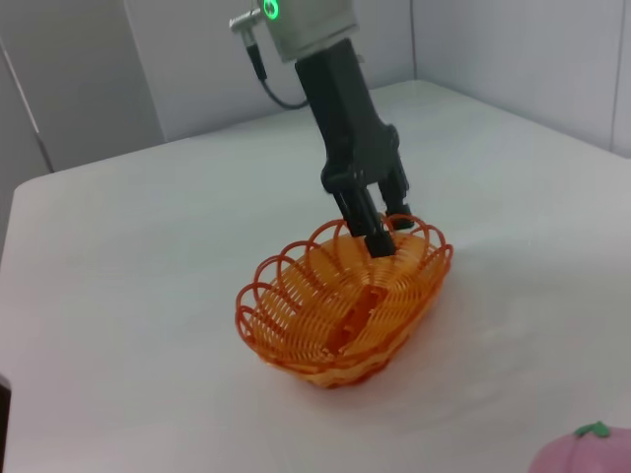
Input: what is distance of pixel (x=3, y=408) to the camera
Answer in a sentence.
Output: From where the picture was taken, pixel (x=3, y=408) is about 415 mm away.
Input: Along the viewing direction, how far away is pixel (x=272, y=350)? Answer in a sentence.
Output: The camera sees pixel (x=272, y=350) at a depth of 376 mm.
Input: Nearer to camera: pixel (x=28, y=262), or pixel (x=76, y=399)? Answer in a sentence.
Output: Between pixel (x=76, y=399) and pixel (x=28, y=262), the nearer to the camera turns out to be pixel (x=76, y=399).
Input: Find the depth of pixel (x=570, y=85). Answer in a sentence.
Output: The distance from the camera to pixel (x=570, y=85) is 638 mm.
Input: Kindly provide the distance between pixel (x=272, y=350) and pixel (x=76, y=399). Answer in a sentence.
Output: The estimated distance from pixel (x=76, y=399) to pixel (x=272, y=350) is 137 mm.
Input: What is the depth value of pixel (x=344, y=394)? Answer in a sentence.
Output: In camera coordinates, pixel (x=344, y=394) has a depth of 364 mm.
